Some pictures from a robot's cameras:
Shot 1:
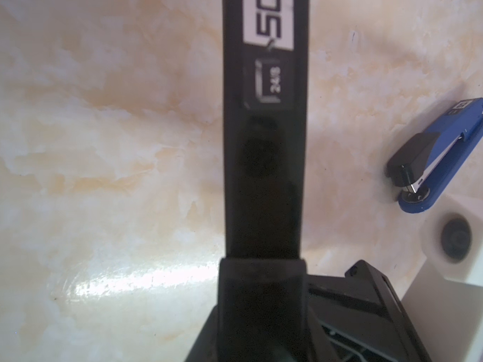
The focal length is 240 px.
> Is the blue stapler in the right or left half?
right
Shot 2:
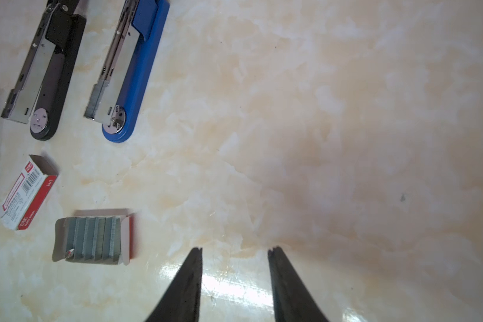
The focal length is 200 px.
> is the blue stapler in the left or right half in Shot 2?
left
